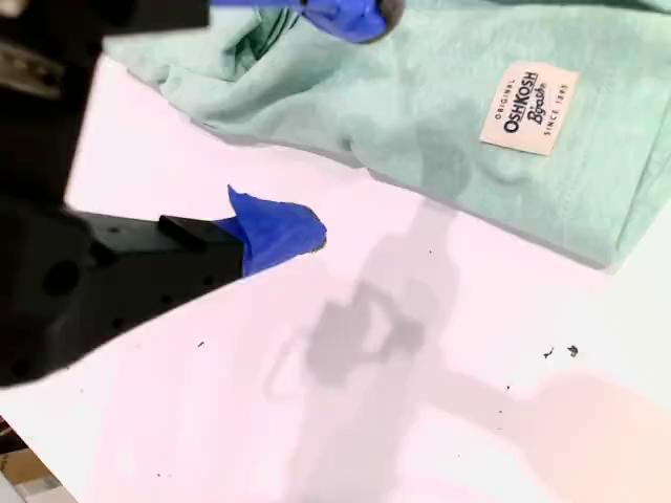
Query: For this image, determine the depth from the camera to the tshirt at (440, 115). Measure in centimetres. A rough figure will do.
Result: 17 cm
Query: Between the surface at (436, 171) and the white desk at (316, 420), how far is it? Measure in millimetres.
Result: 128 mm
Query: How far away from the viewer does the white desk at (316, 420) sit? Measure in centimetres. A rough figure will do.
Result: 20 cm
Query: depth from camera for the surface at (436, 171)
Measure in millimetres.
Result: 174 mm
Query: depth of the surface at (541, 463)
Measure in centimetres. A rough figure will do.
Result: 15 cm
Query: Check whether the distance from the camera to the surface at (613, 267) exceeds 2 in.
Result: yes
